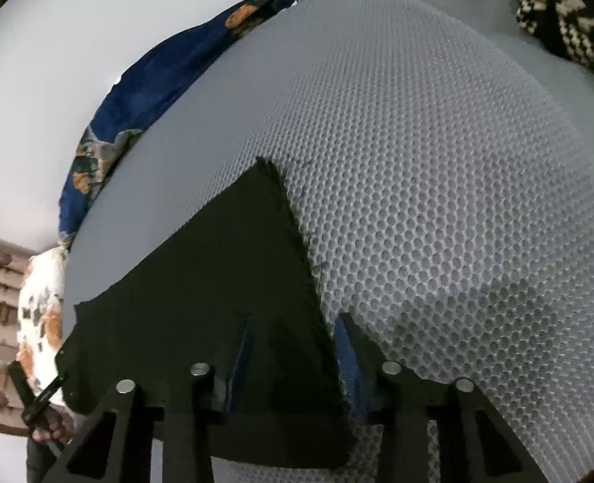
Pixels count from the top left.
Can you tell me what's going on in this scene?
A dark piece of cloth lies on a textured surface, with a gripper's black fingers reaching over it from the bottom of the view. Patterned fabrics sit around the edges. Part of another black tool and what looks like a hand show at the lower left.
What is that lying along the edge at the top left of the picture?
Blue patterned fabric
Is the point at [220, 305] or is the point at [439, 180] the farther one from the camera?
the point at [220, 305]
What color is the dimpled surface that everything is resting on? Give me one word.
Grey
